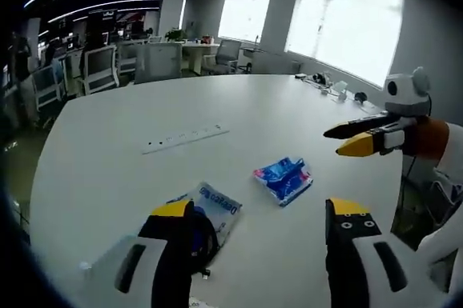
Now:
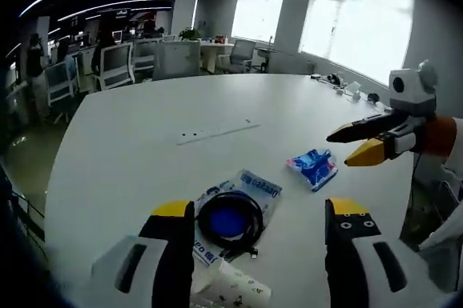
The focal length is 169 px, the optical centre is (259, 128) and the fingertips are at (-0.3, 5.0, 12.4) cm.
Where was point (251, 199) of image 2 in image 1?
[205, 217]
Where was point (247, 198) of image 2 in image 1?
[201, 215]
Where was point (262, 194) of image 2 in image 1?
[219, 211]
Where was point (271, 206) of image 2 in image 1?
[229, 223]
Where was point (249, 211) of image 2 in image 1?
[204, 229]
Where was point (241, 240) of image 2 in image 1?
[197, 257]
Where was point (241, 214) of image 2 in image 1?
[198, 231]
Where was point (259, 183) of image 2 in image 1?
[218, 198]
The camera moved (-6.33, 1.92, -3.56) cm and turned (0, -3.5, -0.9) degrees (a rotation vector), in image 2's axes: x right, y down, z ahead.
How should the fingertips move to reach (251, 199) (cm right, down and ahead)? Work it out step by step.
Same point in image 1: (205, 217)
Lens distortion: too large to triangulate
Estimated depth ≈ 30.6 cm
Right of the camera ≈ -1.7 cm
Down from the camera ≈ 13.8 cm
Offset = (right, down, depth) - fingertips = (-1.7, 13.8, 30.6) - (-0.3, 5.0, 12.4) = (-1.4, 8.8, 18.2) cm
If I closed now, would that point be between the fingertips? no
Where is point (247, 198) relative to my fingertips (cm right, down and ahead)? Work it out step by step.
Same point in image 1: (201, 215)
Lens distortion: too large to triangulate
Estimated depth ≈ 30.7 cm
Right of the camera ≈ -2.4 cm
Down from the camera ≈ 13.5 cm
Offset = (right, down, depth) - fingertips = (-2.4, 13.5, 30.7) - (-0.3, 5.0, 12.4) = (-2.1, 8.5, 18.3) cm
If I closed now, would that point be between the fingertips? no
